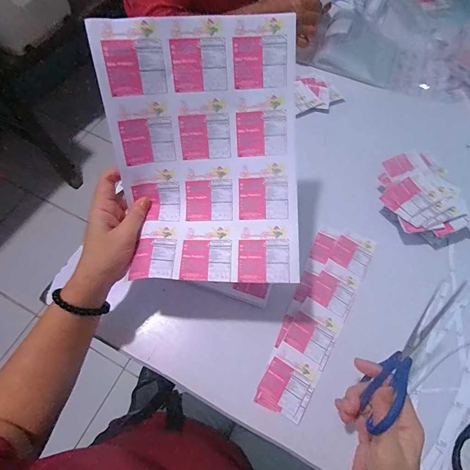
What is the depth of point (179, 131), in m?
0.292
